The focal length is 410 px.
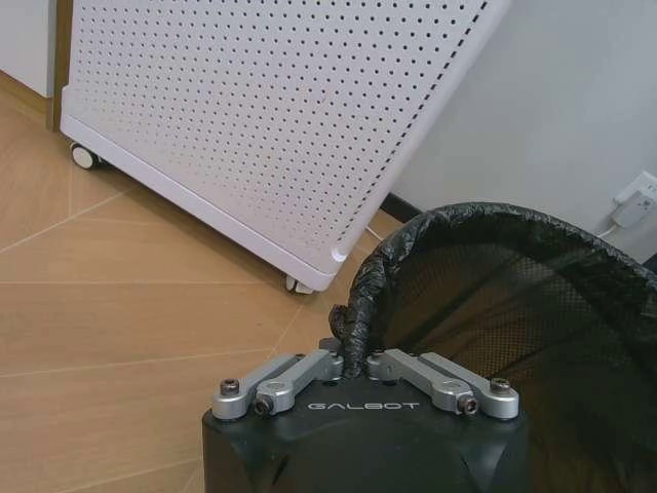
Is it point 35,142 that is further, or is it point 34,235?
point 35,142

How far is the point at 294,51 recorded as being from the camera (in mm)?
520

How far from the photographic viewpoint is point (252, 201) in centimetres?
65.3

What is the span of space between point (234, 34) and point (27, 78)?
0.446m

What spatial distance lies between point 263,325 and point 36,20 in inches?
24.10

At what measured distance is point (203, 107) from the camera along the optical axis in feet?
1.965

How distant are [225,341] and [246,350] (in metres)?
0.036

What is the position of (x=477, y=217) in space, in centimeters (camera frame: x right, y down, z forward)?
(8.5, -2.0, 23.3)

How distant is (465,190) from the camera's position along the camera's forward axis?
3.460 feet

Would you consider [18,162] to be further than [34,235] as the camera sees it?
Yes

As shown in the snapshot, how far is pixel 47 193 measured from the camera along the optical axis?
0.669 meters

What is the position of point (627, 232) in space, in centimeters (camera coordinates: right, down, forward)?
(72.2, -4.8, 97.5)

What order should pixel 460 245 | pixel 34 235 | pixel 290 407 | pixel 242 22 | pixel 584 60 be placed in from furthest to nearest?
pixel 584 60 > pixel 34 235 > pixel 242 22 > pixel 460 245 > pixel 290 407

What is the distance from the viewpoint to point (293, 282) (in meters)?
0.733

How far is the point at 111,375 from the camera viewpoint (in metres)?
0.508

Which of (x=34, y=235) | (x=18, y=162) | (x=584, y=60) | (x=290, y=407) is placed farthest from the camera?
(x=584, y=60)

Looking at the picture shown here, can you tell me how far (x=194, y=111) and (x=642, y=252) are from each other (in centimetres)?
105.8

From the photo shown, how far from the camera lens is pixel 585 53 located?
0.837 m

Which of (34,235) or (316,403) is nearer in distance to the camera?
(316,403)

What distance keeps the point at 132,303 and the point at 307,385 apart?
0.501 m

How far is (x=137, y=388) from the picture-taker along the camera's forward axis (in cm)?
51.1

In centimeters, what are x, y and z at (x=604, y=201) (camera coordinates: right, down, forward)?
(65.3, -12.1, 95.8)

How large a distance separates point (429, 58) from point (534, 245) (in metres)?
0.319
